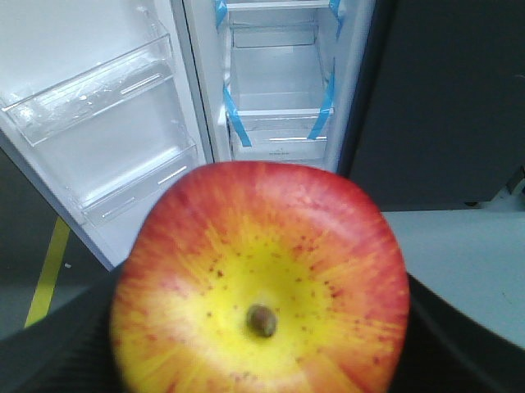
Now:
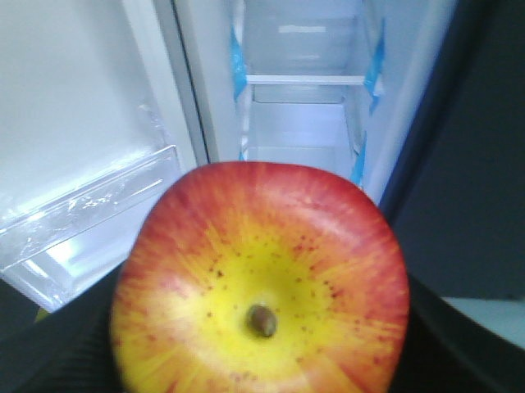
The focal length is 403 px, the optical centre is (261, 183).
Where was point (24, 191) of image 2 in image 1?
[46, 82]
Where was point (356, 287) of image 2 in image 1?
moved
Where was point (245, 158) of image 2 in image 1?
[229, 92]
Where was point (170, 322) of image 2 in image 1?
moved
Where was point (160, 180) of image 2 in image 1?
[159, 74]
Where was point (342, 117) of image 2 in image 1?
[314, 57]
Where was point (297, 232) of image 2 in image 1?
moved
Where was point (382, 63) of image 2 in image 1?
out of view
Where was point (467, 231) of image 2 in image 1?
[425, 134]
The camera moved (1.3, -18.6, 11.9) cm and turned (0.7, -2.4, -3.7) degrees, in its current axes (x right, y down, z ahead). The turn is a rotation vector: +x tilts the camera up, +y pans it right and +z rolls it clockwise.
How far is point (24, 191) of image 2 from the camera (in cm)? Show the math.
Match in image 1: (46, 82)
Lens distortion: small
With the camera's turn undone = (46, 82) rotated by (-0.7, 2.4, 3.7) degrees = (74, 76)
Shift in y = 76 - 191 = -115 px
Pixels from centre = 76 - 183 = -107 px
Depth = (focal length × move down - pixels from centre × move ahead) / shift = (403 × (-18.6) - (-107) × 11.9) / (-115) = (-7495.8 - (-1273.3)) / (-115) = -6222.5 / (-115) = 54.1 cm
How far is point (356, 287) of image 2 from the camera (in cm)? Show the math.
Match in image 1: it moved, so can't triangulate
Depth by eye ≈ 8.5 cm
